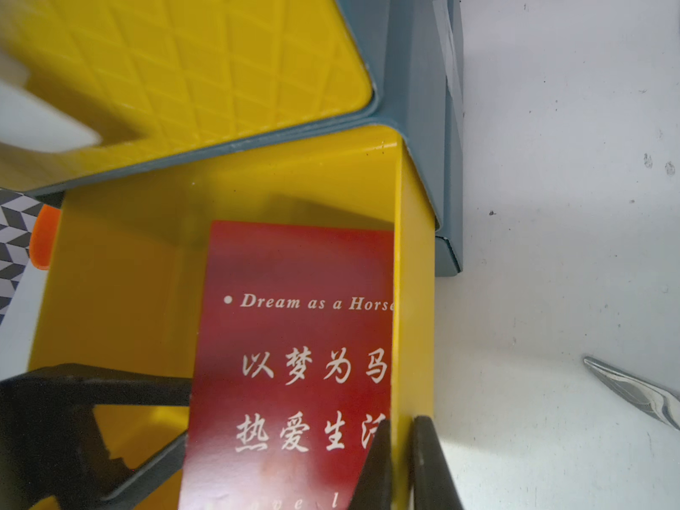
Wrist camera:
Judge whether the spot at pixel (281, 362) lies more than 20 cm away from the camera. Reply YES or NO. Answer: NO.
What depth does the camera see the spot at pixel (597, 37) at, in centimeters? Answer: 21.1 cm.
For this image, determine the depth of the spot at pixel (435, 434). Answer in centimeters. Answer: 7.9 cm.
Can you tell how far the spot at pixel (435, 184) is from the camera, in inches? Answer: 4.6 in.
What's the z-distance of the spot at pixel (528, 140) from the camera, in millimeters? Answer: 212 mm.
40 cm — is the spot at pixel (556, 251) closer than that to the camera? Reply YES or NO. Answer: YES.
